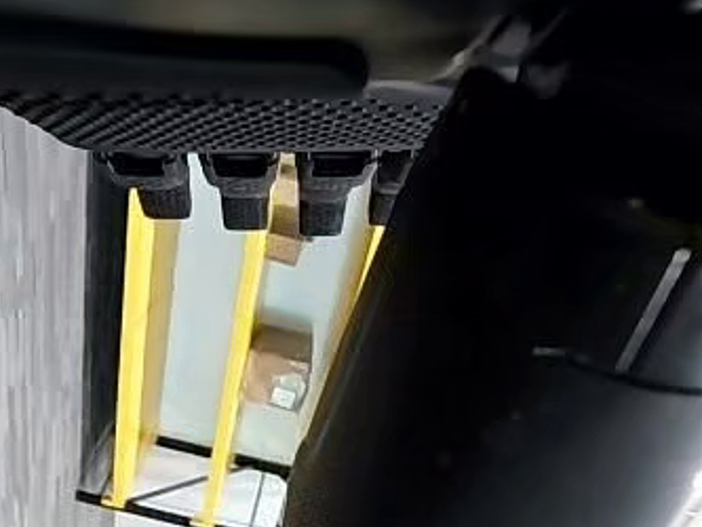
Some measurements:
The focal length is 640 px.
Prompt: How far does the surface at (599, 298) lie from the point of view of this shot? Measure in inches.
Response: 2.2 in

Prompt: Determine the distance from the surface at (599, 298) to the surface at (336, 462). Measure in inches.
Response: 1.3 in

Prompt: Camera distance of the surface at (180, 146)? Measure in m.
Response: 0.094 m

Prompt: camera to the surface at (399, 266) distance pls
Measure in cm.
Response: 6.5 cm

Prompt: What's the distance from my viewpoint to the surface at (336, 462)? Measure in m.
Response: 0.072 m

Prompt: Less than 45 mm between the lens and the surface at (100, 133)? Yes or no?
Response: no

